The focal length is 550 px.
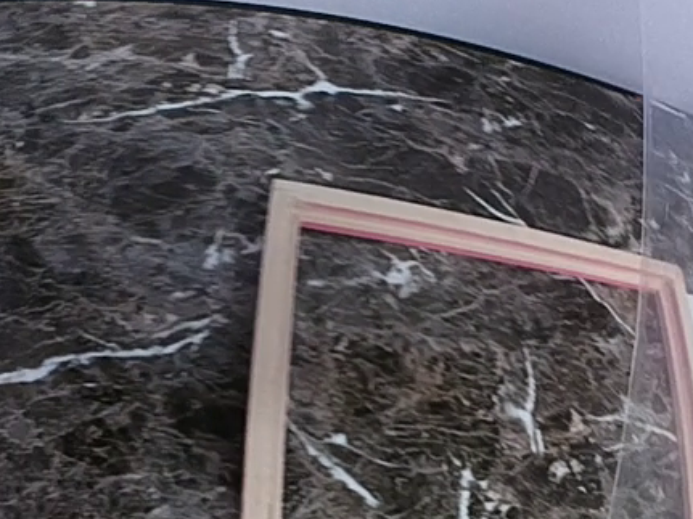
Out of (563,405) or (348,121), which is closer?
(563,405)

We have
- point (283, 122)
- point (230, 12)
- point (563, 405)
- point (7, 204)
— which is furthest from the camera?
point (230, 12)

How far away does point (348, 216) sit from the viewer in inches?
14.01

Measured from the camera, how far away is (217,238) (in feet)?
1.07

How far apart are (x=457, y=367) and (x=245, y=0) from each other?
356mm

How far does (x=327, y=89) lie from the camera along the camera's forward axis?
0.41 metres

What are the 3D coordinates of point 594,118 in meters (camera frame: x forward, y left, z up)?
(0.490, -0.239, 0.142)

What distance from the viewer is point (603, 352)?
14.28 inches

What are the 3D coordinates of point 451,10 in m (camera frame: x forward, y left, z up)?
(0.468, -0.094, 0.230)

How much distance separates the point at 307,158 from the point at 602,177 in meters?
0.26

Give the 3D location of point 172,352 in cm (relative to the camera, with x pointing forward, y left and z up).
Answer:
(28.7, 9.5, -4.9)

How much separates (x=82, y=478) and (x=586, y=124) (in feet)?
1.62

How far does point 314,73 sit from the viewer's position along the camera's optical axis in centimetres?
41.2

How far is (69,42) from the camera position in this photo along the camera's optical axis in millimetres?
370

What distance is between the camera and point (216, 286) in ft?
1.02

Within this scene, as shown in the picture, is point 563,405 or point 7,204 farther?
point 563,405

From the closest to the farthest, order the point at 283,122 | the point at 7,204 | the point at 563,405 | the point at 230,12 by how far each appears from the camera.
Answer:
the point at 7,204, the point at 563,405, the point at 283,122, the point at 230,12

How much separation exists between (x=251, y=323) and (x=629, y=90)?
0.50m

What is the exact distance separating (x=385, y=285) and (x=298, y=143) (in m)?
0.12

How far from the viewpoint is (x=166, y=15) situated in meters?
0.41

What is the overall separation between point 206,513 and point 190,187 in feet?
0.64

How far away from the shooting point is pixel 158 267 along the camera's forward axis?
1.008ft

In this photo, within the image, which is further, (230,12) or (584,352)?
(230,12)
